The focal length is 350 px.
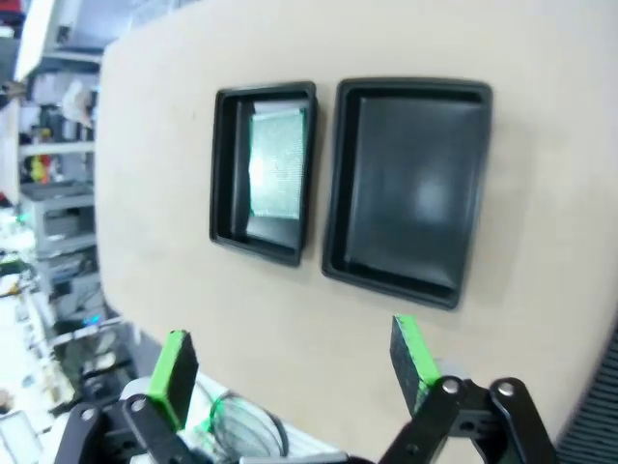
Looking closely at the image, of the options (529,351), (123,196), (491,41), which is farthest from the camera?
(123,196)

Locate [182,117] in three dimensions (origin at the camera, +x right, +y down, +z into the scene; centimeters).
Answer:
(-18.5, -18.0, 46.8)

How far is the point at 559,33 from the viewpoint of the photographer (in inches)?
8.03

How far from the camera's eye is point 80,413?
80mm

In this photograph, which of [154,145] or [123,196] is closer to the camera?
[154,145]

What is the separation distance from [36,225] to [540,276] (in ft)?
7.359

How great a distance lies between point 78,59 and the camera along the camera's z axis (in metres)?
1.318

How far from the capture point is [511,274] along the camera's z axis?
0.882ft

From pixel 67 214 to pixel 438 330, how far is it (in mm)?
2665

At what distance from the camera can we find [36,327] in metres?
1.695

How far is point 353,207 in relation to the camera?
341 millimetres

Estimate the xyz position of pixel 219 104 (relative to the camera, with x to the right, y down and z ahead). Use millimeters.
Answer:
(-106, -160, 384)

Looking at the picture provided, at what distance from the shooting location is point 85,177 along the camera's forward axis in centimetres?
259.5

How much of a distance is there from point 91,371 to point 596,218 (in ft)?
10.098

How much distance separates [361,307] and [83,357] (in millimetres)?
2729

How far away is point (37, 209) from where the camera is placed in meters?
1.589

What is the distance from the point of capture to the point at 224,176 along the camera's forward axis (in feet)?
1.353

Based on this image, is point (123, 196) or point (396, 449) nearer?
point (396, 449)

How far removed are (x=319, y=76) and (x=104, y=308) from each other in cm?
285.2

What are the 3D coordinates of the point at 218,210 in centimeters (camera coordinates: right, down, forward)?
(-11.2, -3.7, 41.9)

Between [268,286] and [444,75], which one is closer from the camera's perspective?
[444,75]

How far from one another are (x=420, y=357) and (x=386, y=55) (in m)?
0.288

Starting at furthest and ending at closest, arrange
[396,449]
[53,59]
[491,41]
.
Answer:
[53,59]
[491,41]
[396,449]
